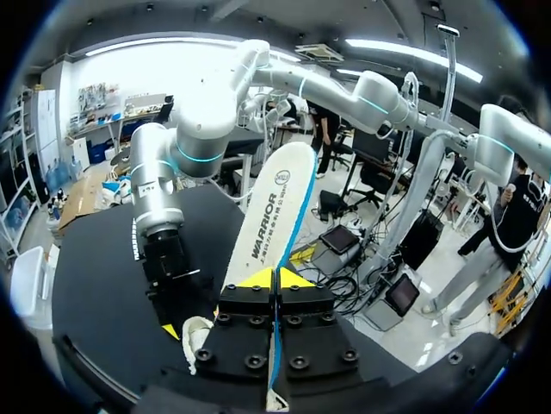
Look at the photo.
So how far away from us is pixel <393, 218> in this picture?

About 81.1 inches.

So how far away from us is pixel <311, 310> in this picture?

About 2.9 inches.

So how far away from us is pixel <367, 143> in this picture?

About 57.0 inches.

So how far away from us is pixel <340, 66> in this picture?

About 159.0 inches.

So how far away from us is pixel <202, 121> in this picture?

About 9.5 inches.

So how far away from us is pixel <372, 120> in this picture?

About 17.2 inches.

